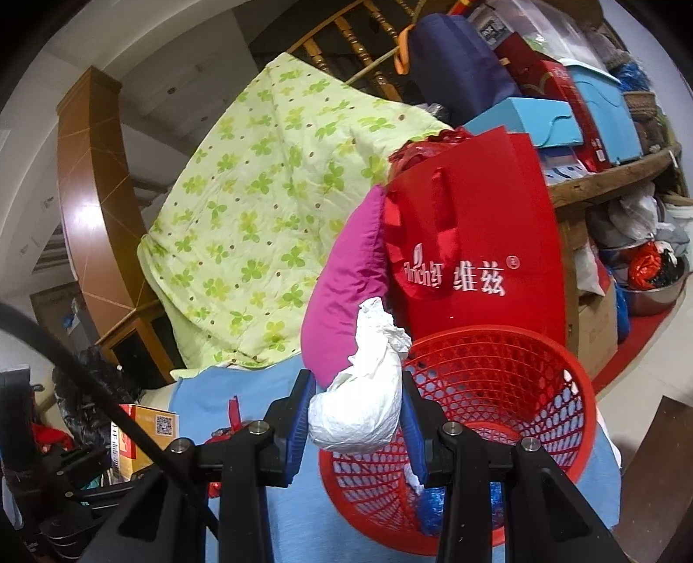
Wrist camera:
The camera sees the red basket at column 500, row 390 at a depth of 10.3 in.
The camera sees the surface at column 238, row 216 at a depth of 44.4 in.
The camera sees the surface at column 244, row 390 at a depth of 28.8 in.
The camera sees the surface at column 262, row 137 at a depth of 43.3 in.
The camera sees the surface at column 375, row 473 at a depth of 8.7 in.
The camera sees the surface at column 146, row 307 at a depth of 40.5 in.
